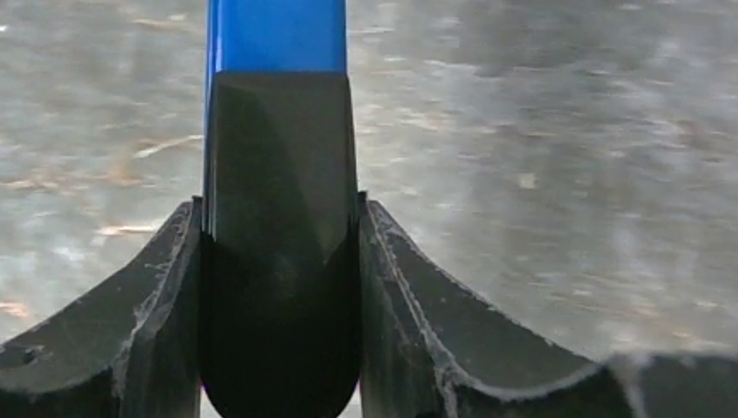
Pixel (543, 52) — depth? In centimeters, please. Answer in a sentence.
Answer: From the lens, pixel (543, 52) is about 28.6 centimeters away.
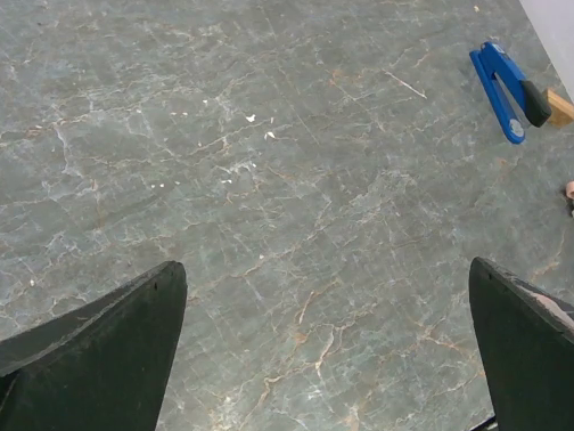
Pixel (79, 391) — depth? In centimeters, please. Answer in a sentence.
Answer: From the lens, pixel (79, 391) is about 9.0 centimeters away.
